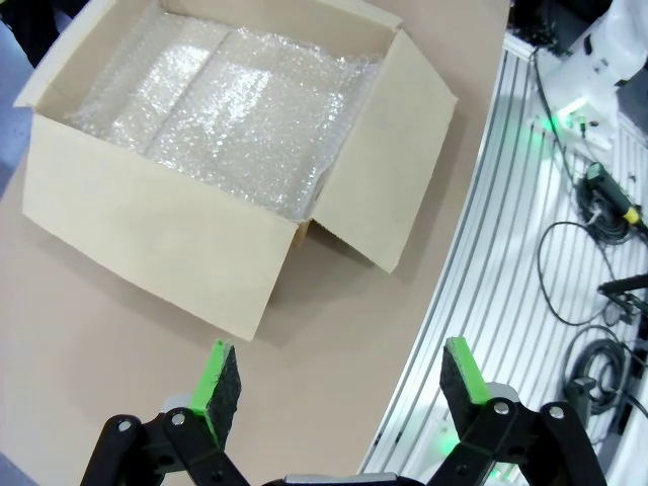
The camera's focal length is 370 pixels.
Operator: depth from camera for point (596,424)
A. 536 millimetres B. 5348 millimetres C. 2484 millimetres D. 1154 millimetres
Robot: A.
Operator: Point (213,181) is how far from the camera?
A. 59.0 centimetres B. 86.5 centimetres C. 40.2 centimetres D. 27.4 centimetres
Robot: C.
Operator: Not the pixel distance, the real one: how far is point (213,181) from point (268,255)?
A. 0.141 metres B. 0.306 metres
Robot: A.
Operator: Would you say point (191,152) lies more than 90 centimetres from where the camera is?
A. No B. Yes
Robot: A.
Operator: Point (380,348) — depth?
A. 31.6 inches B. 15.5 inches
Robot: B.
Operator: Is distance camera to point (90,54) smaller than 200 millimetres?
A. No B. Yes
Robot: A.
